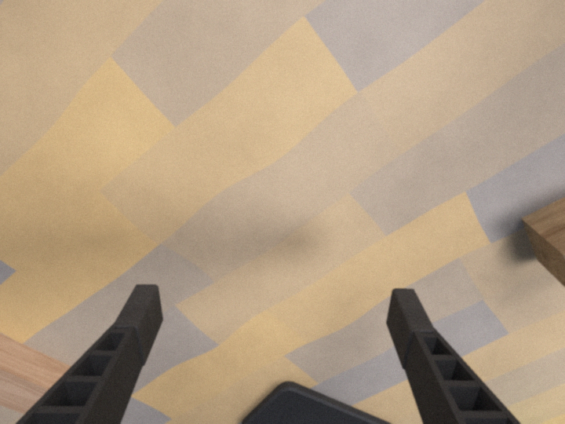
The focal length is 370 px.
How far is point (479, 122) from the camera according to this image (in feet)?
0.614

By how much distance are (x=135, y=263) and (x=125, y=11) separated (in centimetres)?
13.5

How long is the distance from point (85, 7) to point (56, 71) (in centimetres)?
3.2

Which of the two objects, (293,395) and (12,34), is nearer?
(12,34)

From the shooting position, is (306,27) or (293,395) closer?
(306,27)

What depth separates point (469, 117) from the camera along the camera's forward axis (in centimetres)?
18.5

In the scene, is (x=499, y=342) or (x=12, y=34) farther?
(x=499, y=342)

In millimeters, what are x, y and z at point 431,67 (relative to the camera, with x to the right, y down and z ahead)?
(69, -67, 173)

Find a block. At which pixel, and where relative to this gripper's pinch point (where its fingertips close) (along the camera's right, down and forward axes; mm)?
[25, 374], offset (-164, 65, 78)

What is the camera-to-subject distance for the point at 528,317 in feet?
0.837

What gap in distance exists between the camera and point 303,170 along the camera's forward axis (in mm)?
197

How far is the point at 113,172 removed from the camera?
195 millimetres

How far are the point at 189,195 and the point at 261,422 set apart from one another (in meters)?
0.199

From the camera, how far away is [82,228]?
211mm

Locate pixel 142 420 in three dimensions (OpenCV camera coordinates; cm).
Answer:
(-11.3, 16.8, 30.0)

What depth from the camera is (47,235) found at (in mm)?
213

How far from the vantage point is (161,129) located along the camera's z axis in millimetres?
184

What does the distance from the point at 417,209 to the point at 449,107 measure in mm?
57
